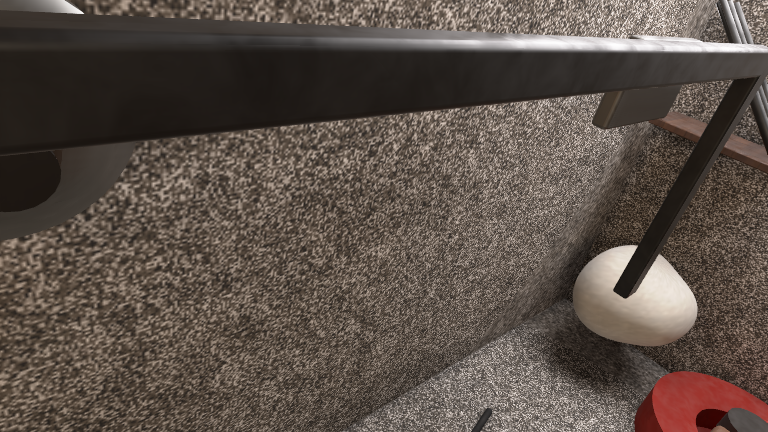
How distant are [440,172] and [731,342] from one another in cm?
177.3

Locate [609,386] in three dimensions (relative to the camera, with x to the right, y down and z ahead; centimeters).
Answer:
(102.8, 77.7, 231.1)

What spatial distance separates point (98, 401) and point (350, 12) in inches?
35.45

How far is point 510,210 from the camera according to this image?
1785mm

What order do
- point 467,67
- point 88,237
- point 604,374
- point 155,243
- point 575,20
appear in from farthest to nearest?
point 604,374
point 575,20
point 155,243
point 88,237
point 467,67

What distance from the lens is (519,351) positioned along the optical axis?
2382mm

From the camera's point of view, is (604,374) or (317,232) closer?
(317,232)

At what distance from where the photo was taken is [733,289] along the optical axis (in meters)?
2.199

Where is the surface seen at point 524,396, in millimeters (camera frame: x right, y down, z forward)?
(596, 766, 2152)

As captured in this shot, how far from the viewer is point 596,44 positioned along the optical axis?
652 mm

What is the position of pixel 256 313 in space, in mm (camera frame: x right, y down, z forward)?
(-298, 228, 1183)

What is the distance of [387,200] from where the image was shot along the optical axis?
4.219 feet

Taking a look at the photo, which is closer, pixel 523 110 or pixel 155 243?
pixel 155 243

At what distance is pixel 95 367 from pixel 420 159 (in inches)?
32.95

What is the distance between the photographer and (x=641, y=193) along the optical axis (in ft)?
7.891

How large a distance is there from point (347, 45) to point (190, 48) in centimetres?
12.3

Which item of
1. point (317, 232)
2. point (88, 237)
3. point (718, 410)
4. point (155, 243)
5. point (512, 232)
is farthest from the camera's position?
point (718, 410)

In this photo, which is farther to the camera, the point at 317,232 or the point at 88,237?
the point at 317,232

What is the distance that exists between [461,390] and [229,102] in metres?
1.981

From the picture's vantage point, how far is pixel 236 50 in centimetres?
33.1

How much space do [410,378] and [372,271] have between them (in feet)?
2.504

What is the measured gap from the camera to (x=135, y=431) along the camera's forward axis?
44.27 inches

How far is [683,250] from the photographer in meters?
2.318
